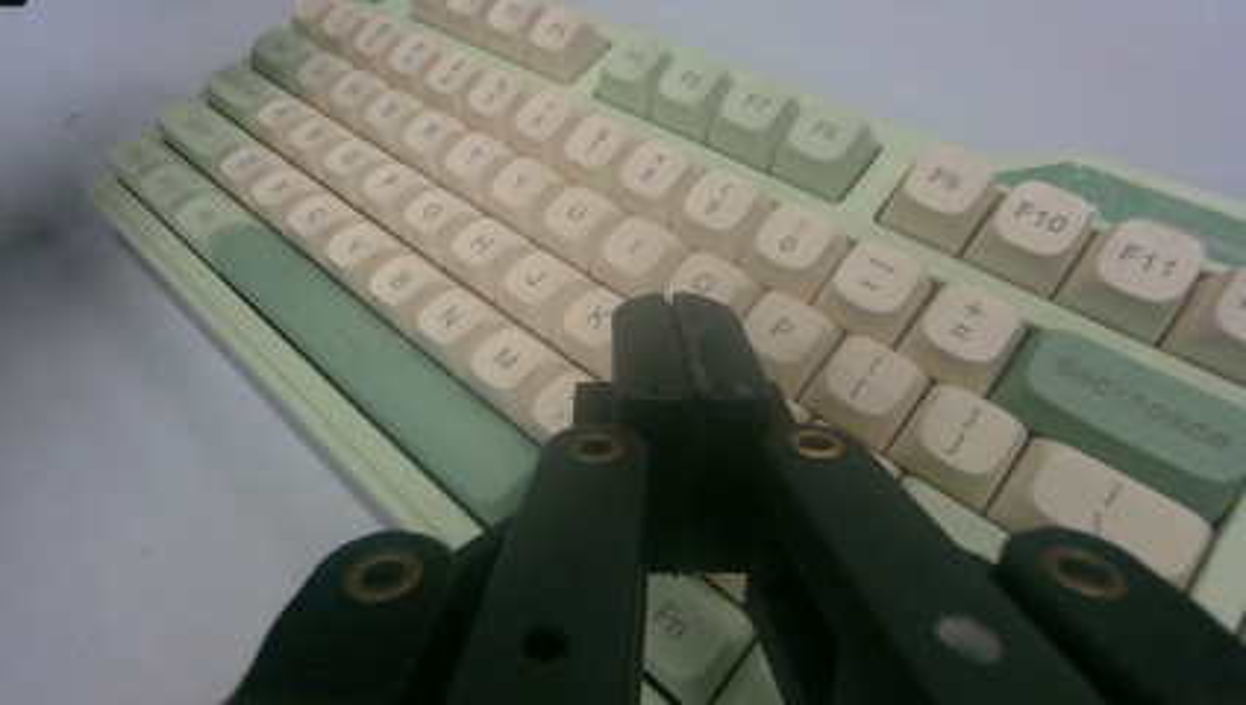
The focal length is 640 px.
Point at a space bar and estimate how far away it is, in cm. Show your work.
Position in the image: (468, 447)
Edges: (348, 397), (402, 339)
Apparent span = √((402 - 348)² + (397 - 339)²) = 79 px
True span ≈ 1.7 cm
Distance = focal length × true span / apparent span = 640 × 1.7 / 79 = 13.8 cm
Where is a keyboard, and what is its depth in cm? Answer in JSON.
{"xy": [459, 168], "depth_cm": 16.6}
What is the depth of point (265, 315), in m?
0.159
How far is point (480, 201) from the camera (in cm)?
16.5
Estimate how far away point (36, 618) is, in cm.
15.4
